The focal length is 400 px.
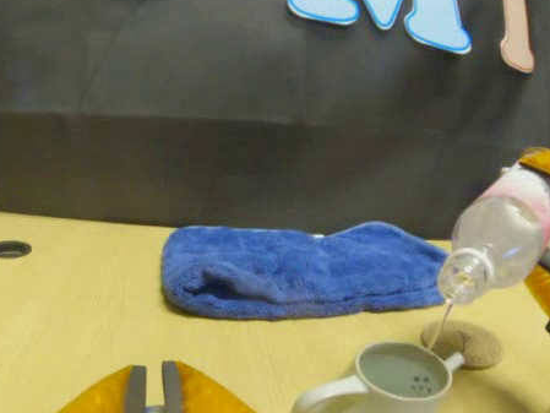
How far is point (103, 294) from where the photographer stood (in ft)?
1.139

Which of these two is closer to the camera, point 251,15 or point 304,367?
point 304,367

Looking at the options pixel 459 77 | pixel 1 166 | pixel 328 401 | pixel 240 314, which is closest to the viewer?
pixel 328 401

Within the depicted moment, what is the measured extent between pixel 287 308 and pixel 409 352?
0.170m

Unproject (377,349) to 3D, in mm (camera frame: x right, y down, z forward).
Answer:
(67, 94, 215)

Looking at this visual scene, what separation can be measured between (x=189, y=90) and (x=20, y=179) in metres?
0.307

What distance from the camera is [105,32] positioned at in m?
0.470

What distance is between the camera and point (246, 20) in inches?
20.86

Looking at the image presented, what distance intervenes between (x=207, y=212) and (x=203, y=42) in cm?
29.6

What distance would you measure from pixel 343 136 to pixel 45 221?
0.498 metres

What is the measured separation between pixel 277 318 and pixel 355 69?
456mm

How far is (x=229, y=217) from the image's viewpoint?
24.31 inches

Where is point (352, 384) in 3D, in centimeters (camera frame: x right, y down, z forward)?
(4.6, 10.1, 18.1)

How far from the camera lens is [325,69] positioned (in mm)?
584

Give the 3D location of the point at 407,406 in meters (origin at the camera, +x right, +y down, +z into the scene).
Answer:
(0.076, 0.110, 0.167)

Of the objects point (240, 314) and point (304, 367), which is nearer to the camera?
point (304, 367)

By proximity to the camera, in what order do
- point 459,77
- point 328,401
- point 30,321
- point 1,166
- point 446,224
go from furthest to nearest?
point 446,224, point 459,77, point 1,166, point 30,321, point 328,401

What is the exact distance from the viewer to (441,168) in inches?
27.09

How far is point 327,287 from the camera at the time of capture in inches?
15.58

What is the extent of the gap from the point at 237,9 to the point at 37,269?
1.624 feet

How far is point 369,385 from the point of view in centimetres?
17.8

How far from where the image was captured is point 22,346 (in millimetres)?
233

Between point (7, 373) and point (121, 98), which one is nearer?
point (7, 373)
